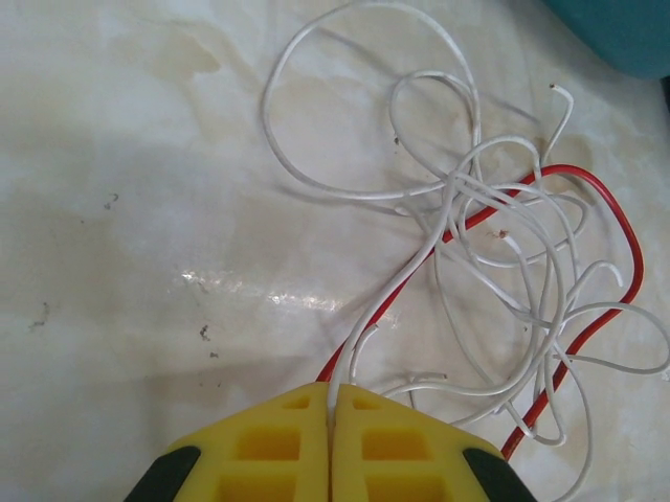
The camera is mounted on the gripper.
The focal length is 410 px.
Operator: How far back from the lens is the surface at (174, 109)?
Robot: 9.7cm
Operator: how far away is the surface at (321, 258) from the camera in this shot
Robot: 11.5cm
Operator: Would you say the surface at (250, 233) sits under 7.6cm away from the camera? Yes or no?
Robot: no
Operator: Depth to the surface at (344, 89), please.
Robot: 11.9cm
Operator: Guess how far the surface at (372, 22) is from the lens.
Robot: 12.4cm
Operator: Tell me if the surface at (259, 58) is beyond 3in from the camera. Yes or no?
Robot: yes
